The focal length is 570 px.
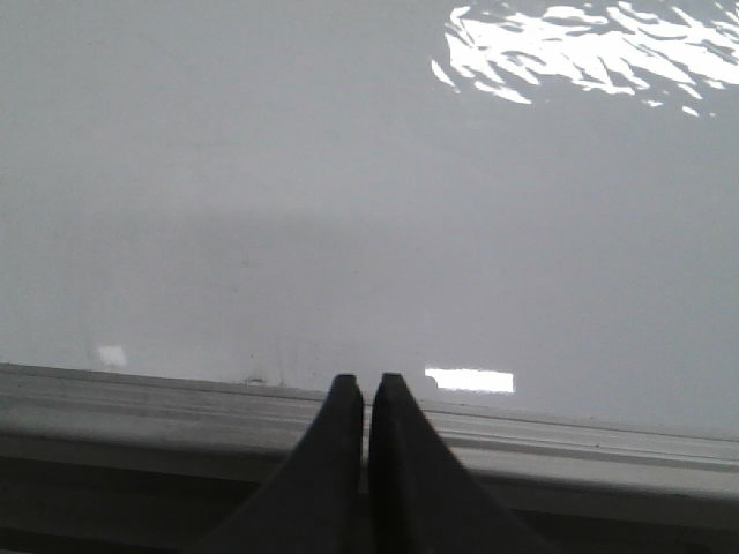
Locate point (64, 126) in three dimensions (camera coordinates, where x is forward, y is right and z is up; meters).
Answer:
(0.190, -0.101, 0.042)

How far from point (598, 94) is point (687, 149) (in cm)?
3.1

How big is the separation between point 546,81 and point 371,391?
0.406 ft

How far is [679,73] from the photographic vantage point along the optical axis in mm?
179

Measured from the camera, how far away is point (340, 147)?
18.3cm

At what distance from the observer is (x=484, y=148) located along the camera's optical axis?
179 millimetres

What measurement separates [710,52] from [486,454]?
142 millimetres

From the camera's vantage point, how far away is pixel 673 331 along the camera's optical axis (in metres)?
0.170

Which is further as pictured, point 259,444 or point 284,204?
point 284,204

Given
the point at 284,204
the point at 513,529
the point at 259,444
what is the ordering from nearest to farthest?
the point at 513,529
the point at 259,444
the point at 284,204

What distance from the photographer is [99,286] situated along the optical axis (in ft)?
0.602

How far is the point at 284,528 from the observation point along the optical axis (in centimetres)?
6.5

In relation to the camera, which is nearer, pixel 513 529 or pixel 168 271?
pixel 513 529

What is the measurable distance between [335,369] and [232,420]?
1.31 inches

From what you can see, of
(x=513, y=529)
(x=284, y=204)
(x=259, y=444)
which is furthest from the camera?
(x=284, y=204)

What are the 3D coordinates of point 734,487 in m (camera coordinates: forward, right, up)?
(0.158, 0.101, -0.064)

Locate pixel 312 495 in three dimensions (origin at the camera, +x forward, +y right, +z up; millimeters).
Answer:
(72, -7, -31)

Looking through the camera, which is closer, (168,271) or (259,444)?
(259,444)

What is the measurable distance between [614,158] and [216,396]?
0.141 m

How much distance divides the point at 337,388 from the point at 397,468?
0.027 metres

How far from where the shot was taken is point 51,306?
7.21 inches

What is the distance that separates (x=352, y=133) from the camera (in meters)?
0.183

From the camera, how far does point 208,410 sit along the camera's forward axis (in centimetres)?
16.9
